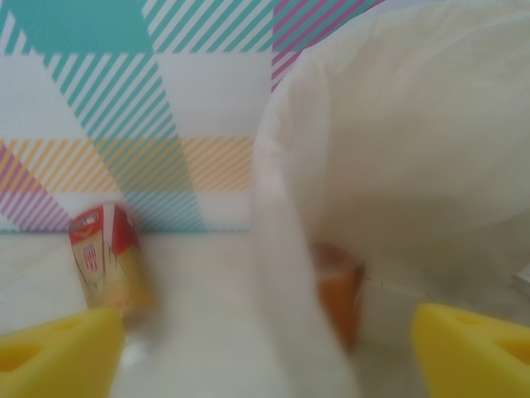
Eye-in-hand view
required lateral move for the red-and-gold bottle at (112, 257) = Left.
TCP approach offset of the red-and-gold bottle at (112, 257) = 22.0 cm.
